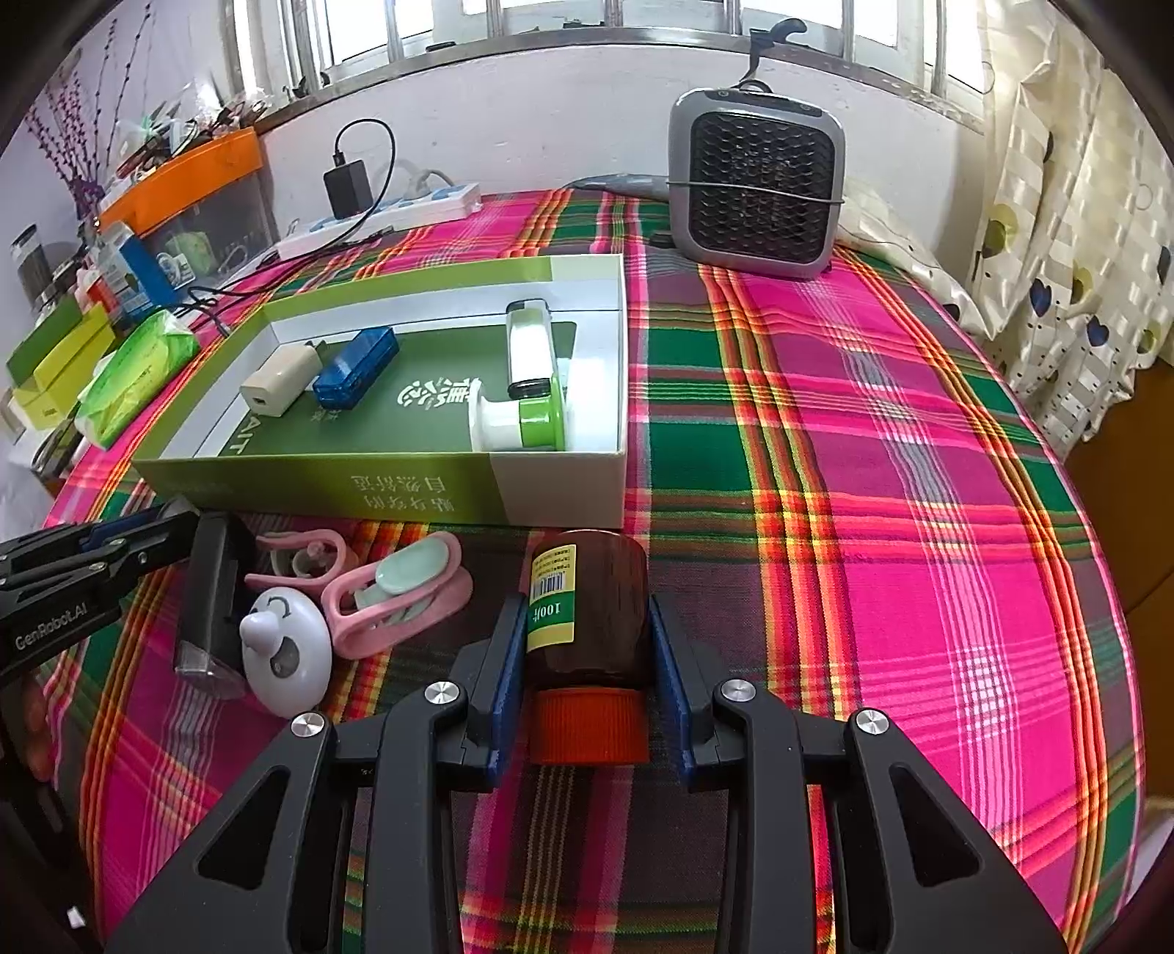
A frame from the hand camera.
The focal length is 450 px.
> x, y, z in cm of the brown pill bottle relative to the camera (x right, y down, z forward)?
(0.1, 3.3, 9.4)
